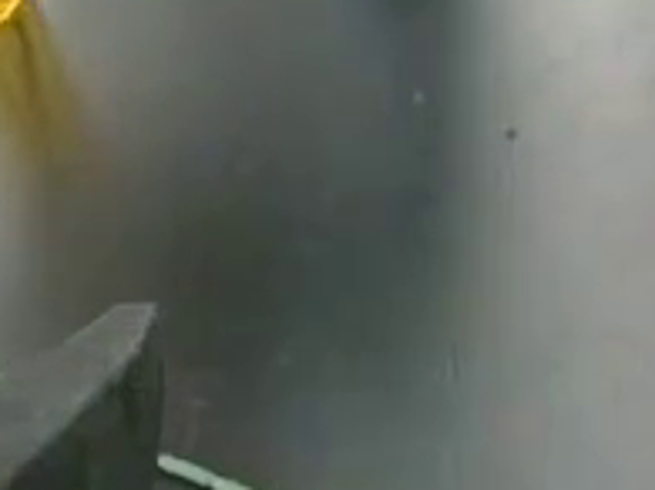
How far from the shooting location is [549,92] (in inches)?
17.65

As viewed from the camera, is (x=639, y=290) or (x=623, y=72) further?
(x=623, y=72)

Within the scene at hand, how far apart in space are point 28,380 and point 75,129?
41.9cm

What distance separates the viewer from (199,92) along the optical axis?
48.9 cm

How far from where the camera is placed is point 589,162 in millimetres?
422

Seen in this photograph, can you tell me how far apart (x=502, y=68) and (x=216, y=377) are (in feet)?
0.589

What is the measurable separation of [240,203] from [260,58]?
8.4cm

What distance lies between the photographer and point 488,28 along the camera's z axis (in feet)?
1.563

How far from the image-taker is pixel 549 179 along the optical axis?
42.2 cm

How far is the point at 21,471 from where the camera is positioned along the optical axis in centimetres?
7.2

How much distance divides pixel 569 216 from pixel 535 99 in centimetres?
6.3

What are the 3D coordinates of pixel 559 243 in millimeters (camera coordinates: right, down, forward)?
(86, -1, 403)

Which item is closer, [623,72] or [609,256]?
[609,256]

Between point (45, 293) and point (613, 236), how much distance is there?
0.727 feet

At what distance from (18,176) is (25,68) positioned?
0.070 meters

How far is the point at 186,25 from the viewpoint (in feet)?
1.697

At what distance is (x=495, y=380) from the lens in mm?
375

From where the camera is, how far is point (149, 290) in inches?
16.83

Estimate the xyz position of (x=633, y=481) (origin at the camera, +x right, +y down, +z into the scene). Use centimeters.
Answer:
(9.6, 7.4, 34.6)

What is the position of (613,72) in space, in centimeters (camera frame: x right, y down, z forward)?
(11.9, -7.2, 44.7)
